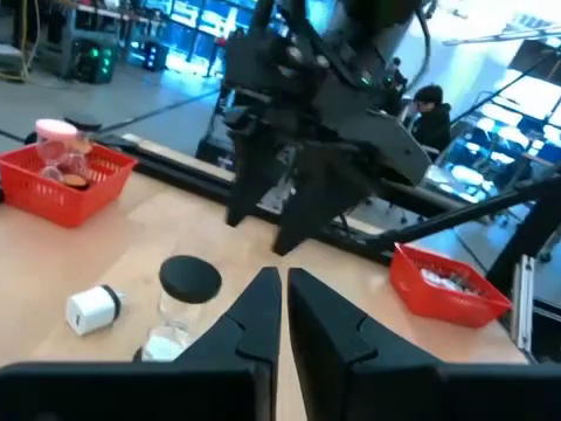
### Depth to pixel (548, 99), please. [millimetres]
3845 mm

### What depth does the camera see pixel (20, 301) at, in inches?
12.0 in

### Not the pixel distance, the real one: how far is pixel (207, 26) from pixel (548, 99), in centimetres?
358.5 cm

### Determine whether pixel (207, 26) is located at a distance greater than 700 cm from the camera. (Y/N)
N

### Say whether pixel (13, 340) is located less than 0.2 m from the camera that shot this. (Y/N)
N

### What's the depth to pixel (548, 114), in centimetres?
386.2 cm

